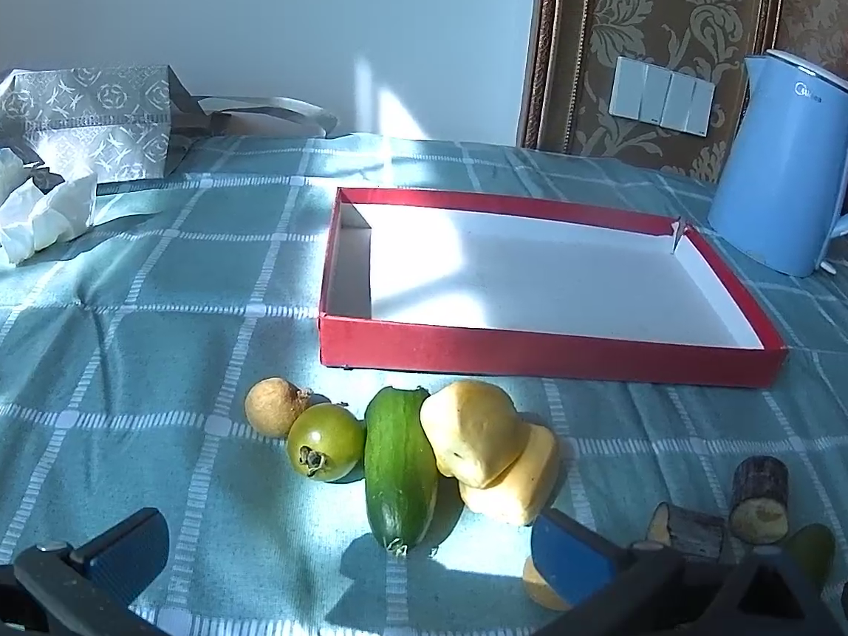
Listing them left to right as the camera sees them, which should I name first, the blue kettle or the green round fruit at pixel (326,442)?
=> the green round fruit
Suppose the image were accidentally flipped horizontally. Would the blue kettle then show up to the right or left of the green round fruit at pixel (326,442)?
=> left
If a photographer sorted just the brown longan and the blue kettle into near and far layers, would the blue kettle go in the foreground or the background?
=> the background
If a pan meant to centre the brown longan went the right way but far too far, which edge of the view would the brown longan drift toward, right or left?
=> right
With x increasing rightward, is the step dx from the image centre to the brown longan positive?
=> no
